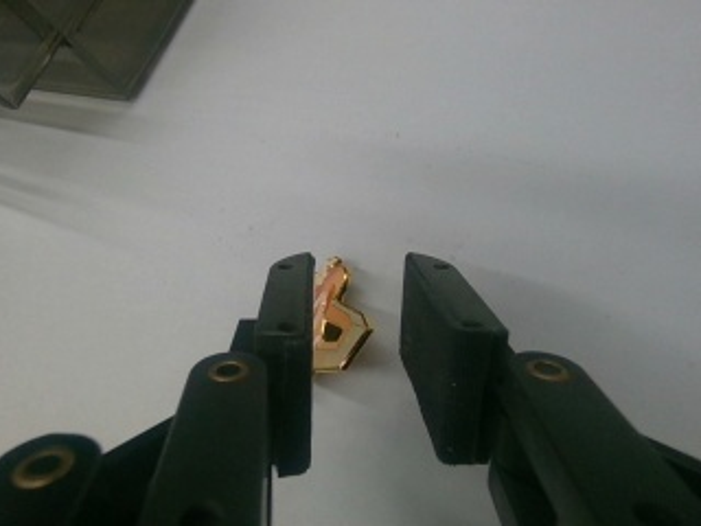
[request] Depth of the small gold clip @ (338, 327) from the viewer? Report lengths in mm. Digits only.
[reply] 125
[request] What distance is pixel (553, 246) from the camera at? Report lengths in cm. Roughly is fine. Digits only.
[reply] 13
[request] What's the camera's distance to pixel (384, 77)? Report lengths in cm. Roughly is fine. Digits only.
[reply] 17
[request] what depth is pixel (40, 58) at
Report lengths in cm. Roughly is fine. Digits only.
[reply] 17
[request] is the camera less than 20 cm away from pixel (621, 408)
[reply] yes
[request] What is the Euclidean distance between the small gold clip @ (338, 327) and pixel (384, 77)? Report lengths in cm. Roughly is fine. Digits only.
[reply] 10
